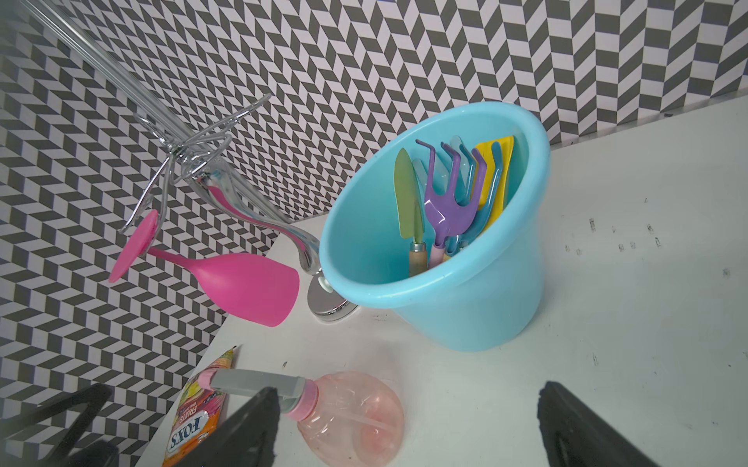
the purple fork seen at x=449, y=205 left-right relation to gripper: Right
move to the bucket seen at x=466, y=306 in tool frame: 2.1 inches right, 1.8 inches down and 4.0 inches forward
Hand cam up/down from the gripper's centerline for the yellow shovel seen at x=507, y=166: Up
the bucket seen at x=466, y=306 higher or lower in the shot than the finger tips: Higher
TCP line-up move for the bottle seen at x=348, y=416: 1.9 inches left and 6.6 inches down
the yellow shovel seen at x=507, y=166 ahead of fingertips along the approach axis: 6.7 inches
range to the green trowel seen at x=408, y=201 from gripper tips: 8.7 inches
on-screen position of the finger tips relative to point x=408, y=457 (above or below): Above
